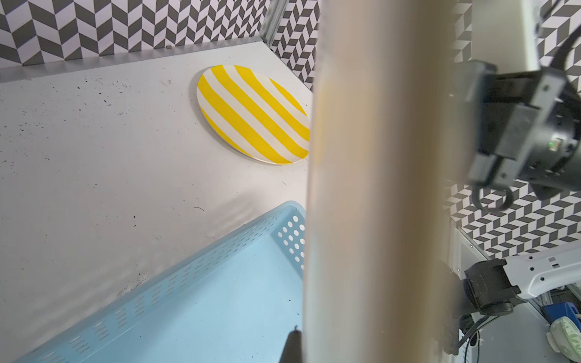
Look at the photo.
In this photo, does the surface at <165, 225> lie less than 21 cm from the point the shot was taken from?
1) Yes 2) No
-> 2
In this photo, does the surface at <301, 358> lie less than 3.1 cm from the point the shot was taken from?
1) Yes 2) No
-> 2
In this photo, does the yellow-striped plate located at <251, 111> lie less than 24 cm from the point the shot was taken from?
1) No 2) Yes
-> 1
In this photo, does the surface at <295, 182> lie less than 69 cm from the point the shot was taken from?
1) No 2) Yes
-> 2
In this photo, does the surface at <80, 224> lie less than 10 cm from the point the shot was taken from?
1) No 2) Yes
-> 1
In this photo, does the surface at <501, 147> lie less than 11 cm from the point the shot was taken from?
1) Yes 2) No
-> 2
